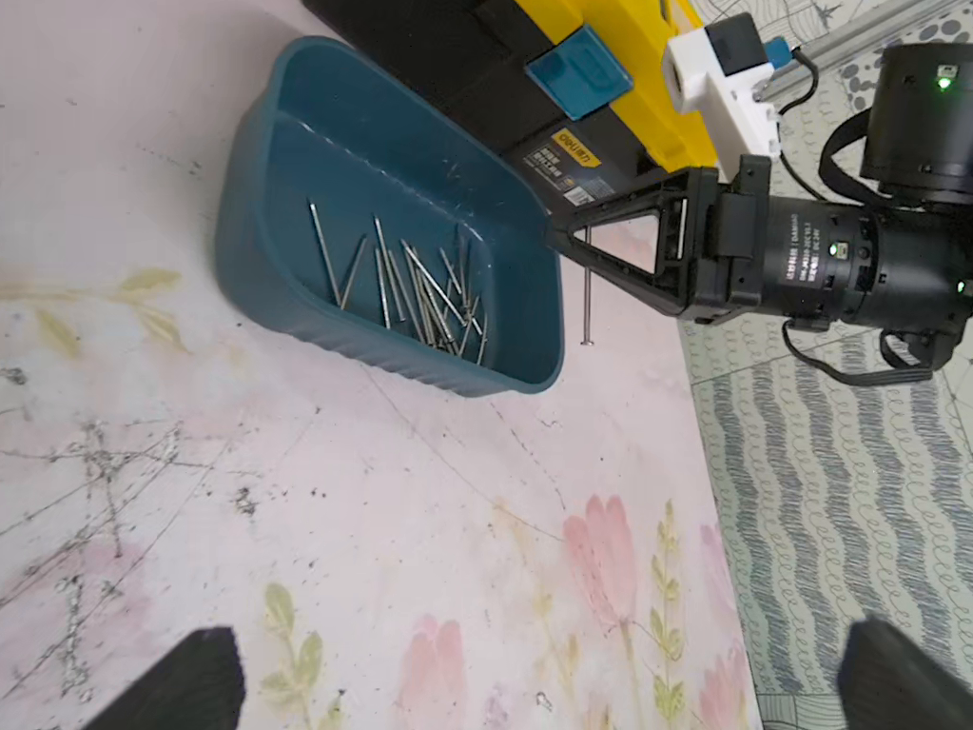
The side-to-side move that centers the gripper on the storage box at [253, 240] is 0.13 m to the left.
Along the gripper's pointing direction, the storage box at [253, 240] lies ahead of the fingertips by 0.22 m.
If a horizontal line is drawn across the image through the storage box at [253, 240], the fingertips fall below it.
